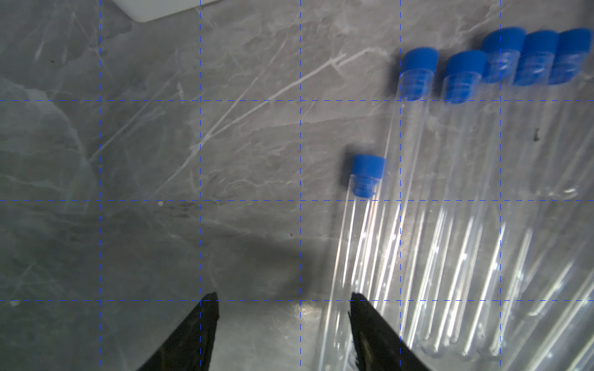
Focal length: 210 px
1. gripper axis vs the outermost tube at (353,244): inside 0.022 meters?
nope
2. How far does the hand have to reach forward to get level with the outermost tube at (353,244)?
0.029 meters
